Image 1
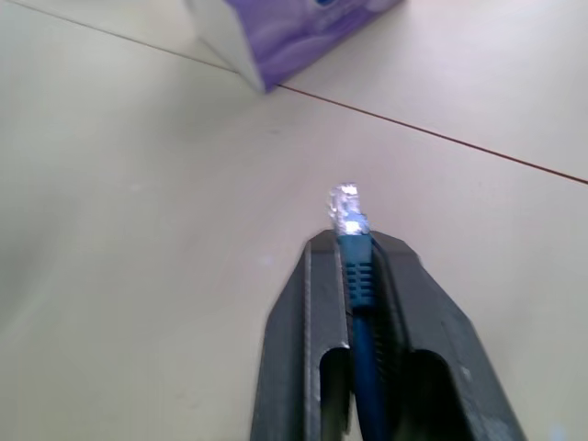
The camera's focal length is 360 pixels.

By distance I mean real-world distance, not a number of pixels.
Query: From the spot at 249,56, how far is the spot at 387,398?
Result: 8.0 inches
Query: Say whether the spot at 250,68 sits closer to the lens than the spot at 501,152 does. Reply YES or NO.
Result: NO
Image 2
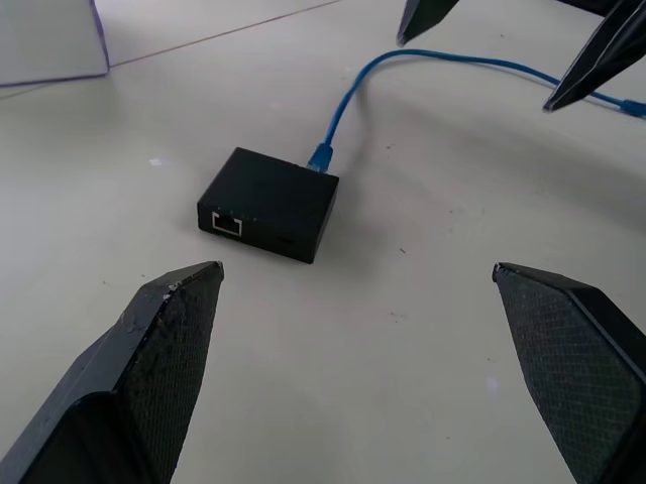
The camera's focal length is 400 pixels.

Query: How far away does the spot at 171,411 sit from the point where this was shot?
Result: 2.7 inches
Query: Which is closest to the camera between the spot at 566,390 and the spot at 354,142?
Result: the spot at 566,390
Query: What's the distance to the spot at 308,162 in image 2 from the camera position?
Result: 8.6 inches
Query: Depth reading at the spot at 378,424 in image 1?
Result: 2.5 inches
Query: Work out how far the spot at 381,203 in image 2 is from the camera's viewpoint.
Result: 8.5 inches
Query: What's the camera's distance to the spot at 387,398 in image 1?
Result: 2.5 inches
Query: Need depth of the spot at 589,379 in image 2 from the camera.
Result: 2.6 inches
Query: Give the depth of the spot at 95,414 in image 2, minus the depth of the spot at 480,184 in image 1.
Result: -4.7 inches
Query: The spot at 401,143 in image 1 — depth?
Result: 7.7 inches
